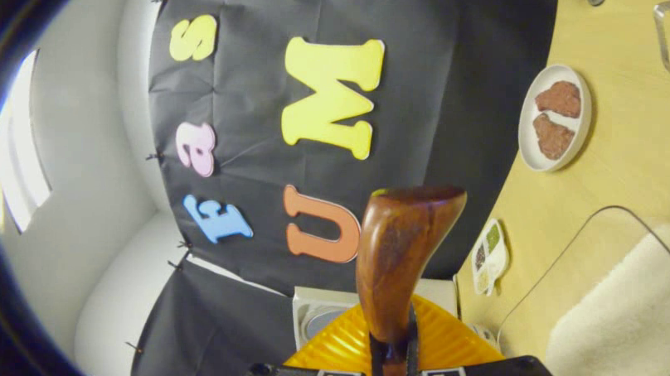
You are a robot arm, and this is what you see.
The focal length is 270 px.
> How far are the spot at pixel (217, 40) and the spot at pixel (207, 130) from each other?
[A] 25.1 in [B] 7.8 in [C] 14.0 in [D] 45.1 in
[C]
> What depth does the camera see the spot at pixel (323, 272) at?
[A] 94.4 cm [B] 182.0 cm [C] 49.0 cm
[A]
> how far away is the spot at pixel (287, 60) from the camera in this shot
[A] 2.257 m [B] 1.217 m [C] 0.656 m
[C]
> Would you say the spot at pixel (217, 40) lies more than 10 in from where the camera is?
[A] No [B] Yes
[B]
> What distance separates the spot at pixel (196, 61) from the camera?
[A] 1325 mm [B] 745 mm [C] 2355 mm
[B]
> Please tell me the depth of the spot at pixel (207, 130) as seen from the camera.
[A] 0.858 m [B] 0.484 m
[A]
